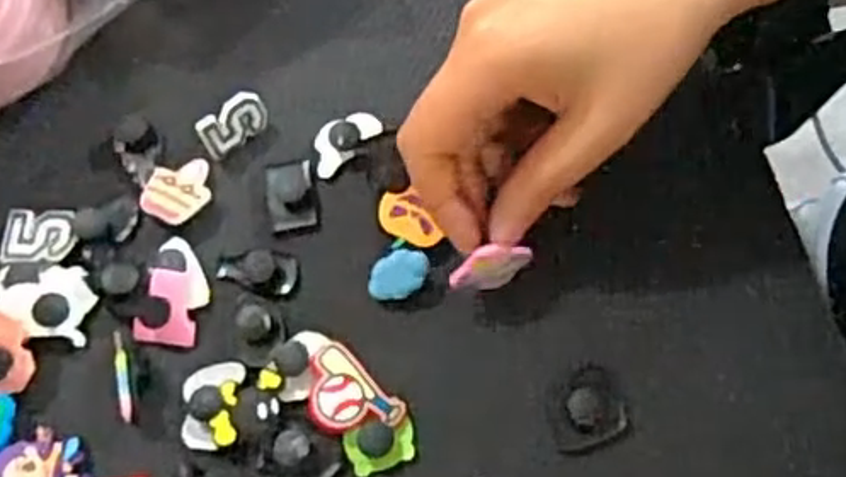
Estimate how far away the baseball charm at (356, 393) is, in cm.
32.7
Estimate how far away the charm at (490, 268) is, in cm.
34.0
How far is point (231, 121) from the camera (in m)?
0.363
